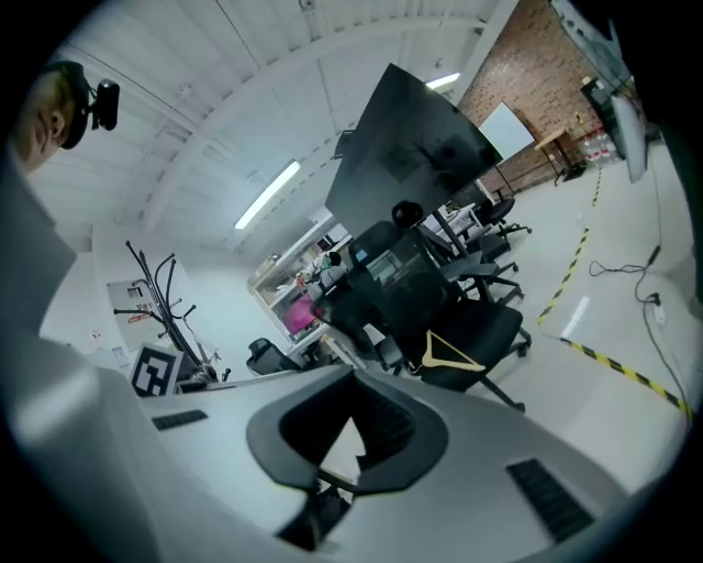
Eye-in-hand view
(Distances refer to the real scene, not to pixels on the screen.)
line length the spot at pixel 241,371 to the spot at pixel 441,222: 2.16 m
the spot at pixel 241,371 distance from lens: 1.34 m
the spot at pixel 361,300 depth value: 1.17 m
